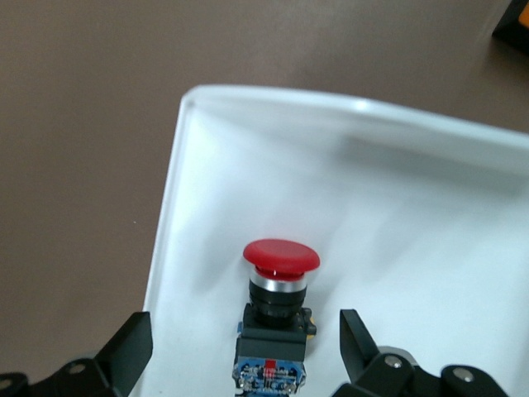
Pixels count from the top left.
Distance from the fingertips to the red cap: 1.7 inches.
